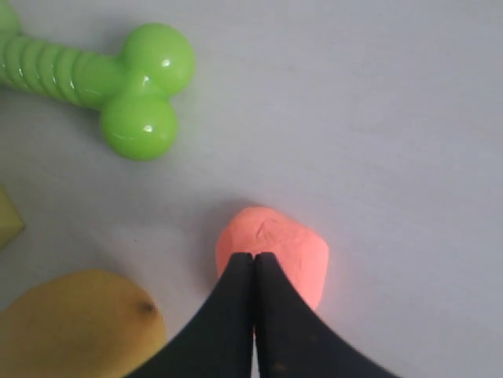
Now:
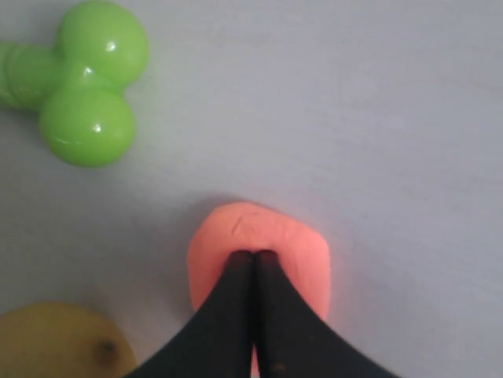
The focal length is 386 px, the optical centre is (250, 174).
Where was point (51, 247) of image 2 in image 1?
[90, 228]
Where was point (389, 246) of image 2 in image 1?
[383, 246]
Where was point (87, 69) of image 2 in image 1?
[146, 78]
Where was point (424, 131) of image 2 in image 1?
[418, 154]
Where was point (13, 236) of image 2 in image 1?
[56, 216]
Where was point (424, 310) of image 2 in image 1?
[408, 301]
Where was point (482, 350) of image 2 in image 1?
[454, 337]
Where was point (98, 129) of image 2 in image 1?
[149, 129]
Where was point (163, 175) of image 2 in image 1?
[195, 173]
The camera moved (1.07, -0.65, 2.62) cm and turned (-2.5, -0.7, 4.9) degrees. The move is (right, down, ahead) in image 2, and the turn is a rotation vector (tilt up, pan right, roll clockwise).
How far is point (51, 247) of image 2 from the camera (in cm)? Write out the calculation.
Match in image 1: (90, 228)
Lens distortion: small
Corrected for the turn = (90, 228) rotated by (2.5, 0.7, -4.9) degrees = (101, 224)
Shift in x = 101 - 51 = 50 px
Pixels from centre = 101 - 250 = -149 px
Depth = (focal length · move right - pixels from centre · move ahead) / shift = (386 · 1.07 - (-149) · 2.62) / 50 = (413.02 - (-390.38)) / 50 = 803.4 / 50 = 16.1 cm
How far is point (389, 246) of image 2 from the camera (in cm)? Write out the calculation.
Match in image 1: (383, 246)
Lens distortion: small
Corrected for the turn = (383, 246) rotated by (2.5, 0.7, -4.9) degrees = (392, 217)
Shift in y = 217 - 246 = -29 px
Pixels from centre = 217 - 174 = 43 px
Depth = (focal length · move down - pixels from centre · move ahead) / shift = (386 · (-0.65) - 43 · 2.62) / (-29) = (-250.9 - 112.66) / (-29) = -363.56 / (-29) = 12.5 cm
